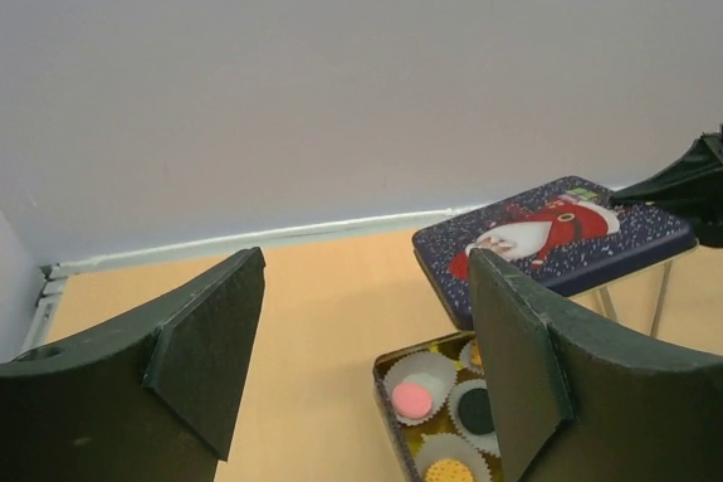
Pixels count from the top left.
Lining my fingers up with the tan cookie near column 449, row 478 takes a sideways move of 2.6 in to the right.
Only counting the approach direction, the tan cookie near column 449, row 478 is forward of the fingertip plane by 0.3 in.
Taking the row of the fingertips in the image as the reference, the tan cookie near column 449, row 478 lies below it.
